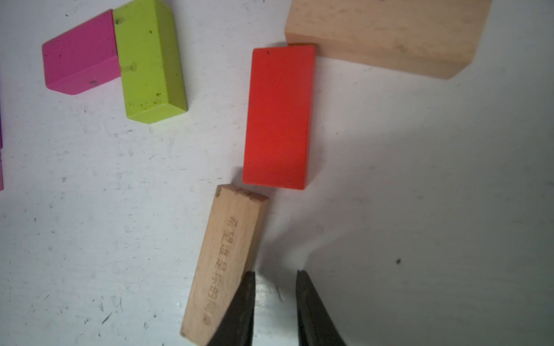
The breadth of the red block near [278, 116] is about 3.0 cm.
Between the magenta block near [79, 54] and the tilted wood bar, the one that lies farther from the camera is the magenta block.
